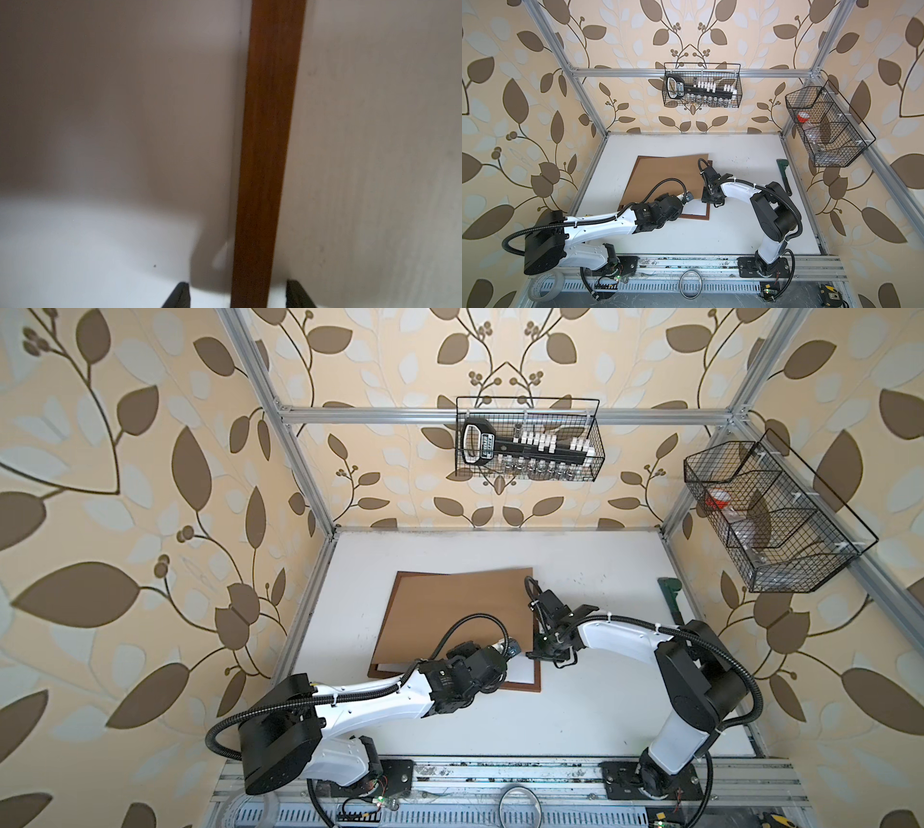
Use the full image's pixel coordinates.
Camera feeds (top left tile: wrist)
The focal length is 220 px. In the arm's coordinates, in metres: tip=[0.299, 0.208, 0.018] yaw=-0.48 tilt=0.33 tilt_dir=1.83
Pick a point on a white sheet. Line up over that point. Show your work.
White sheet: at (70, 267)
Where the gripper would land: (234, 294)
Gap right in the picture ≈ -0.092 m
Gap up in the picture ≈ -0.003 m
Picture right, in the arm's axes = (cos(yaw), sin(yaw)) = (cos(-0.48), sin(-0.48)) = (0.887, -0.462)
Picture up, in the arm's axes = (-sin(yaw), cos(yaw)) = (0.462, 0.887)
Move = gap right × picture right + gap up × picture up = -0.092 × (0.887, -0.462) + (-0.003) × (0.462, 0.887) = (-0.083, 0.040) m
Goal = tip + move = (0.299, 0.208) + (-0.083, 0.040) = (0.216, 0.248) m
Length of the move = √((-0.083)² + 0.040²) = 0.092 m
Lined up before moving (within 0.02 m)? 0.092 ≥ 0.02, so no
